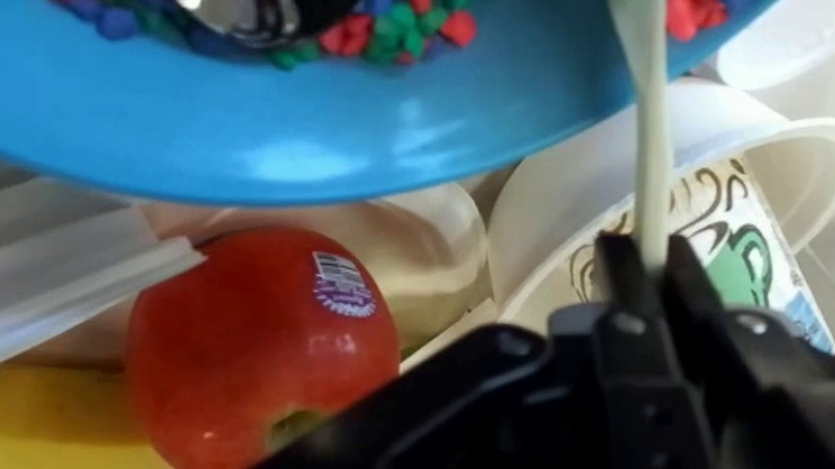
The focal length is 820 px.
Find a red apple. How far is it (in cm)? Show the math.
Location: (260, 348)
Edge pixels: (136, 412), (365, 270)
Size in the image = sqrt((365 - 136)^2 + (412 - 270)^2) = 269 px
Physical size: about 7.0 cm
Depth = focal length * physical size / size in the image = 820 * 7.0 / 269 = 21.3 cm
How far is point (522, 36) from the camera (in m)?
0.162
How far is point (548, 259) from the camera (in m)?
0.238
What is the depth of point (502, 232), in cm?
27.9
